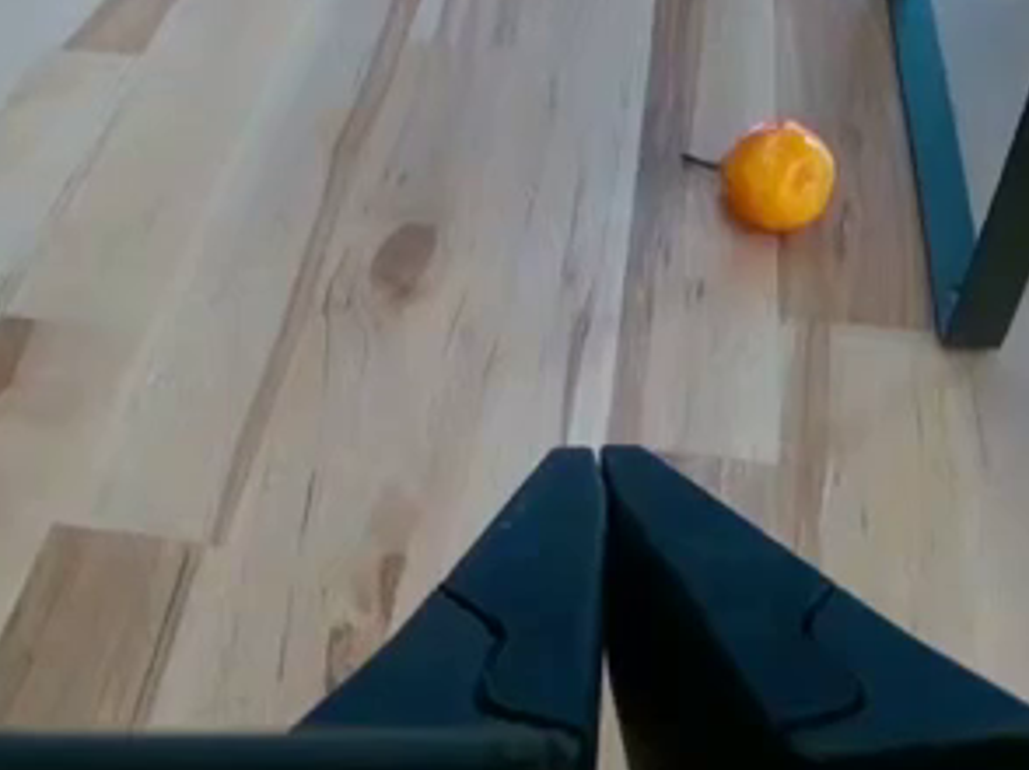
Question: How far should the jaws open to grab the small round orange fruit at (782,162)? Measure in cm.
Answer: 3.1

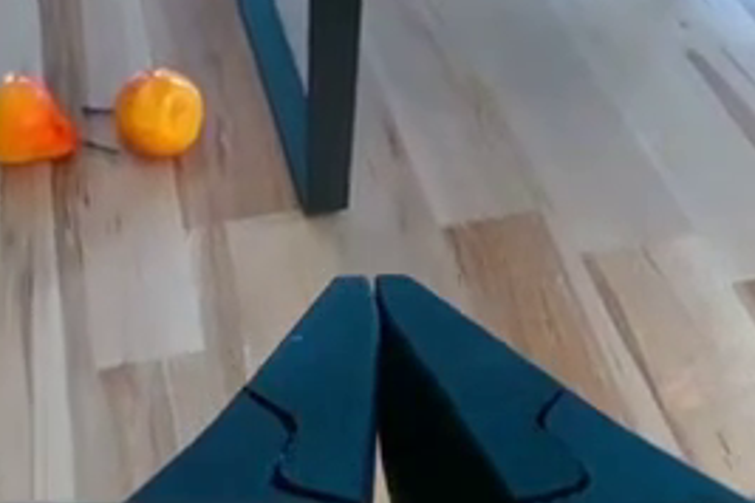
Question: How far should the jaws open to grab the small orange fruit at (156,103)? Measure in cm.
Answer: 3.2

